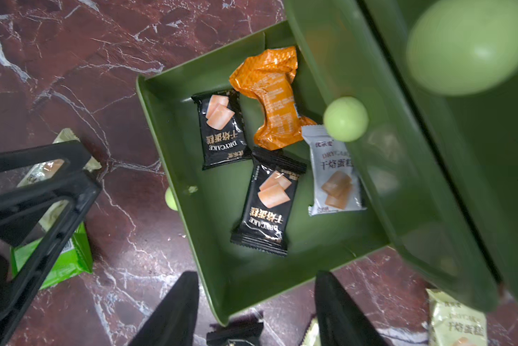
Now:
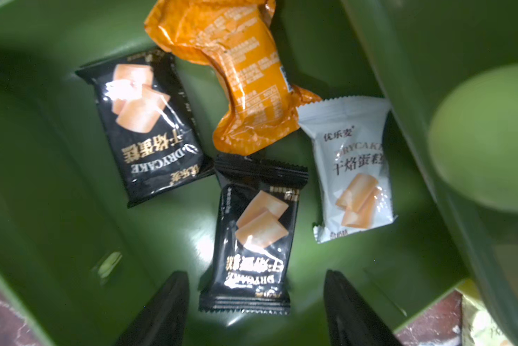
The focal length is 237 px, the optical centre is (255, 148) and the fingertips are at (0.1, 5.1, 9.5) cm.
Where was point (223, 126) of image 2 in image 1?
[259, 132]
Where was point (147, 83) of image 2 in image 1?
[225, 104]
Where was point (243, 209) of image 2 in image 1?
[264, 180]
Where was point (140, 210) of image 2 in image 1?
[208, 173]
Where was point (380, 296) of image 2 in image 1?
[345, 251]
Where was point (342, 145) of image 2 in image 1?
[326, 151]
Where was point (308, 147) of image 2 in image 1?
[307, 151]
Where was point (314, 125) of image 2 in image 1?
[310, 137]
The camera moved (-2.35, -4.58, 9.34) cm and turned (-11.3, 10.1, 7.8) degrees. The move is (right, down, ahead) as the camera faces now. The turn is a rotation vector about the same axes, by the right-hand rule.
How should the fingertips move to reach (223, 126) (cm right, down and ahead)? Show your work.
Same point in image 1: (259, 132)
Lens distortion: small
With the camera's turn undone = (259, 132) rotated by (11.3, -10.1, -7.8) degrees = (211, 86)
Shift in y = 86 - 126 = -40 px
Pixels from centre = 86 - 148 = -62 px
Depth = (focal length × move down - pixels from centre × move ahead) / shift = (237 × (-4.58) - (-62) × 9.34) / (-40) = (-1085.46 - (-579.08)) / (-40) = -506.38 / (-40) = 12.7 cm
Right of the camera = (x - centre x) × depth / focal length = (223 - 255) × 12.7 / 237 = -1.7 cm
Down from the camera = (y - centre y) × depth / focal length = (126 - 148) × 12.7 / 237 = -1.2 cm
From the fingertips = (right, down, depth) - fingertips = (-1.7, -1.2, 12.7) - (0.1, 5.1, 9.5) = (-1.8, -6.3, 3.2) cm
Would closing now pinch that exact spot? no
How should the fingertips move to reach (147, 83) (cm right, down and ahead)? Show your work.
Same point in image 1: (225, 104)
Lens distortion: small, but non-square pixels can throw off triangulation
Depth by eye ≈ 11.5 cm
Right of the camera ≈ -5.3 cm
Down from the camera ≈ -2.9 cm
From the fingertips = (right, down, depth) - fingertips = (-5.3, -2.9, 11.5) - (0.1, 5.1, 9.5) = (-5.4, -8.0, 2.0) cm
Would closing now pinch that exact spot? no
